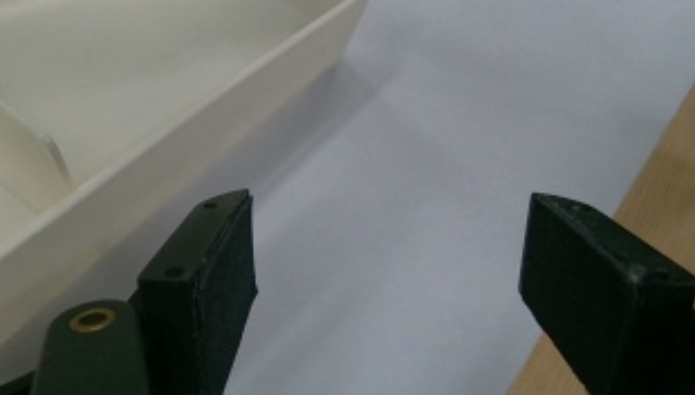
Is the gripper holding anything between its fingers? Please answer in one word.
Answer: No
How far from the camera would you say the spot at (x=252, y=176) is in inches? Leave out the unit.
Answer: 8
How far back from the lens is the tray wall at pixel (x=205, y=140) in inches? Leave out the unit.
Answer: 7
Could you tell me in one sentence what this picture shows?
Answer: Two dark gripper fingers are held open above a pale grey surface, with part of a cream-coloured tray on the left and a strip of light wood on the right.
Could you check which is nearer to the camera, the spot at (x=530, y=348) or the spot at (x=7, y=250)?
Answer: spot at (x=7, y=250)
